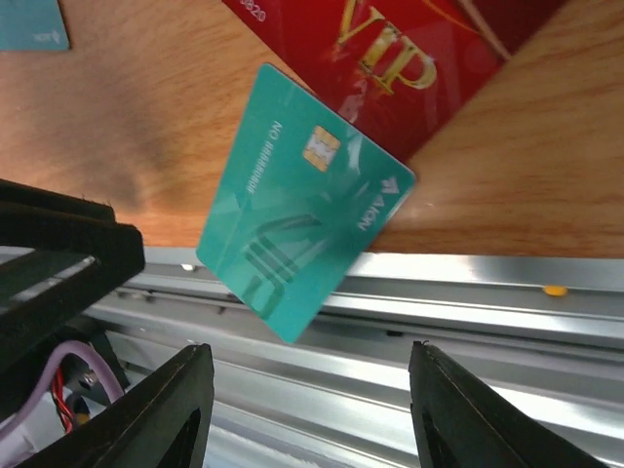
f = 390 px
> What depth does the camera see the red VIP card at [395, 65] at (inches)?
3 inches
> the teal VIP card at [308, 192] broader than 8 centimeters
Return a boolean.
false
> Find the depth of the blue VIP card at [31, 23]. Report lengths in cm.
15 centimeters
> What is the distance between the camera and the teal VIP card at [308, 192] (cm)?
12 centimeters
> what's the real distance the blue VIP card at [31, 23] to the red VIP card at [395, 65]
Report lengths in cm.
15 centimeters
